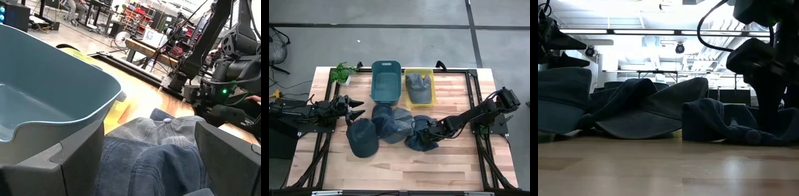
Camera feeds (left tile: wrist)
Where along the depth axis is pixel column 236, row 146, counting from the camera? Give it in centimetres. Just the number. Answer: 7.1
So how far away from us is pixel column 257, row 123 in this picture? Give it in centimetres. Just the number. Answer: 69.2
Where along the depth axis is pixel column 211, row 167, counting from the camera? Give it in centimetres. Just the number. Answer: 8.6
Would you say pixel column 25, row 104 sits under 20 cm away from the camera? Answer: no
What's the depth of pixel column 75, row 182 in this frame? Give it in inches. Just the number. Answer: 2.7
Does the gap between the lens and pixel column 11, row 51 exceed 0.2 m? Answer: yes
